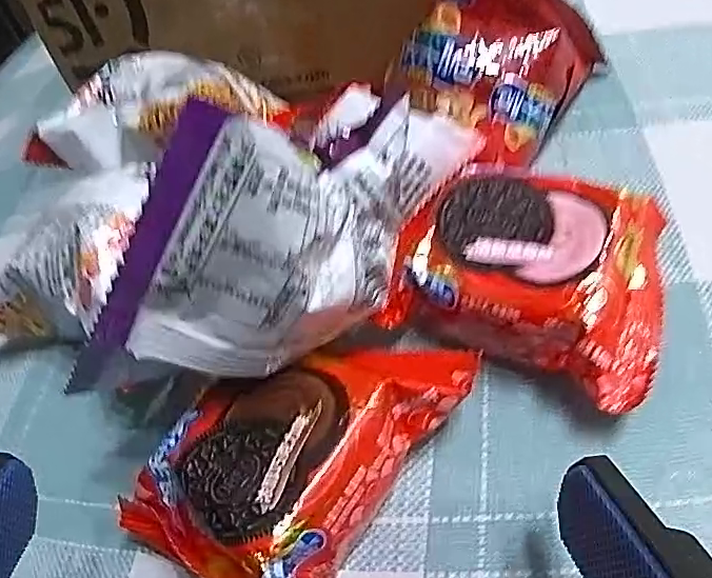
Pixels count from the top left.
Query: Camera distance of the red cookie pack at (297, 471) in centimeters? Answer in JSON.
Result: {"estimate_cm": 13.2}
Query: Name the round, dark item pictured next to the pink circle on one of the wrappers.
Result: A chocolate sandwich cookie
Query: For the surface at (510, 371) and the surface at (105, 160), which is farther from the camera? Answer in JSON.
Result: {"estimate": "surface at (105, 160)"}
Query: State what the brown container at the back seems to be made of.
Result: Cardboard
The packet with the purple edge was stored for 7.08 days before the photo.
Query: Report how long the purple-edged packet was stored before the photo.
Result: 7.08 days
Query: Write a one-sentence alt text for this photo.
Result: Several shiny snack packets lie in a heap on a checked tablecloth in front of a brown box.
